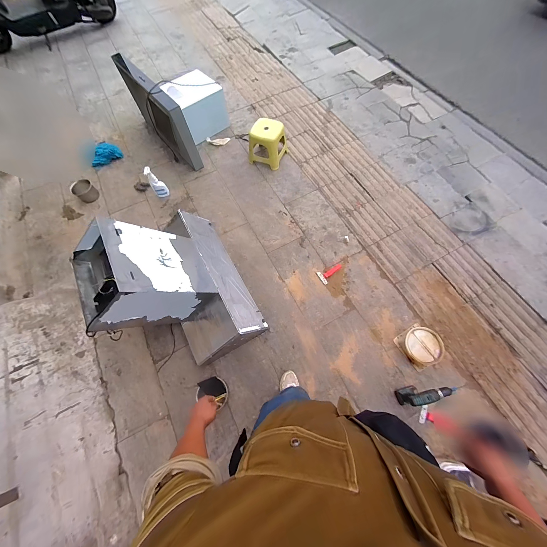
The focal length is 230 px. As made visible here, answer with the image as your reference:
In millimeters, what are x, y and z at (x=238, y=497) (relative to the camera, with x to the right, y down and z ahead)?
(-30, 190, 197)

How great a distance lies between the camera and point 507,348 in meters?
1.282

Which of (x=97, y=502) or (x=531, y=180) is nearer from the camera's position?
(x=97, y=502)

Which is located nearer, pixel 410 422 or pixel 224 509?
pixel 224 509

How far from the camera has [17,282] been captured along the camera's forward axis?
1531 millimetres

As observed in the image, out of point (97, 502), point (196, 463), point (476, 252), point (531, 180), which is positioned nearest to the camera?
point (196, 463)

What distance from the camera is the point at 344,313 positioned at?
1391 mm

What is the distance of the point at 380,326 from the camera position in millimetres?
1366

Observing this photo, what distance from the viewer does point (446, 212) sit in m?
1.676

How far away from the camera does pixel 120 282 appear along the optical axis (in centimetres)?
83.1

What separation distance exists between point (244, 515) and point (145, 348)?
4.452 feet

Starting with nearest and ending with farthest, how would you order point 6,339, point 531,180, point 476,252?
point 6,339, point 476,252, point 531,180

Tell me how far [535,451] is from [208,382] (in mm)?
1623

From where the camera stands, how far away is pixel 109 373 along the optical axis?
1.268 metres

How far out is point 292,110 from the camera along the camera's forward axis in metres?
2.197

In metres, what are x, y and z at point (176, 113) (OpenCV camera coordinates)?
(-0.644, -1.066, 1.554)

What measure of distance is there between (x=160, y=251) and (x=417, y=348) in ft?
4.686

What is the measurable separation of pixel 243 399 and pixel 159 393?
45.1 cm

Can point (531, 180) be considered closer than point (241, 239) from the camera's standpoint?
No

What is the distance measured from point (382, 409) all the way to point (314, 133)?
2.135 m

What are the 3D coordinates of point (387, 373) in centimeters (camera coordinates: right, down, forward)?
(61.9, 53.9, 125.8)

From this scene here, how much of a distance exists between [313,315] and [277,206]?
0.841 metres

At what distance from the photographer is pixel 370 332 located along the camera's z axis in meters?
1.344
